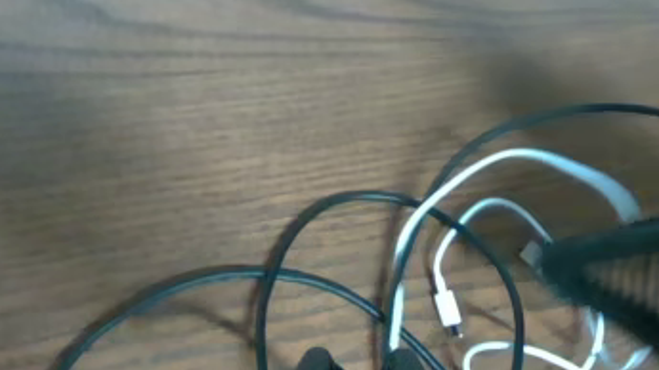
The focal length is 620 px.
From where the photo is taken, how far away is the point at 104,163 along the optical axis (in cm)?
30.6

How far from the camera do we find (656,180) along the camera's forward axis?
40.6 cm

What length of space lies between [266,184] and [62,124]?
103 mm

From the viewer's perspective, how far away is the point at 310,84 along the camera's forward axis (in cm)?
35.9

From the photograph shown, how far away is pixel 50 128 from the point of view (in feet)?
1.003

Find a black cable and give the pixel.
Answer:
(119, 313)

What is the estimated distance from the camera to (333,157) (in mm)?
343

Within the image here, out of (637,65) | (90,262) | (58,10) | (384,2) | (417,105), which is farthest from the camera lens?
(637,65)

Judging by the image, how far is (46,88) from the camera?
314mm

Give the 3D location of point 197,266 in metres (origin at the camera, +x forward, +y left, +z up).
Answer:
(0.297, 0.062, -0.038)

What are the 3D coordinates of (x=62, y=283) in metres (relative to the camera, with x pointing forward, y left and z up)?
(0.278, 0.116, -0.043)

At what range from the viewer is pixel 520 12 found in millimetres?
437

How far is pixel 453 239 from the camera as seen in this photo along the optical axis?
1.125 feet

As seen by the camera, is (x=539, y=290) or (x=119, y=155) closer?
(x=119, y=155)

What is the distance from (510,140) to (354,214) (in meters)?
0.122

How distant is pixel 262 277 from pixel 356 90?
0.128m

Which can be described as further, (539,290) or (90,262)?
(539,290)

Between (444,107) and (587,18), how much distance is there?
0.546ft
